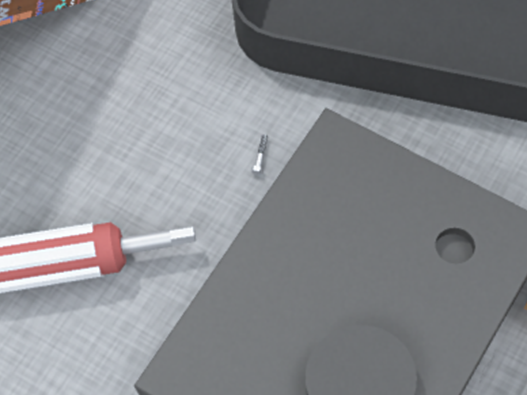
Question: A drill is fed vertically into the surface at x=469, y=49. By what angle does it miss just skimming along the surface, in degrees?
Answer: Around 90 deg.

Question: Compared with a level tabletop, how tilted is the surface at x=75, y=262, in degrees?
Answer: Around 54 deg.

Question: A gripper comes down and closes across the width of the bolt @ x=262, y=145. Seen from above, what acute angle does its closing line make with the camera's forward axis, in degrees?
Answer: Around 79 deg.

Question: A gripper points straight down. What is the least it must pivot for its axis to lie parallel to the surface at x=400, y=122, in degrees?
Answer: Around 90 deg.

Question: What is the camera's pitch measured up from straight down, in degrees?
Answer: Around 28 deg.

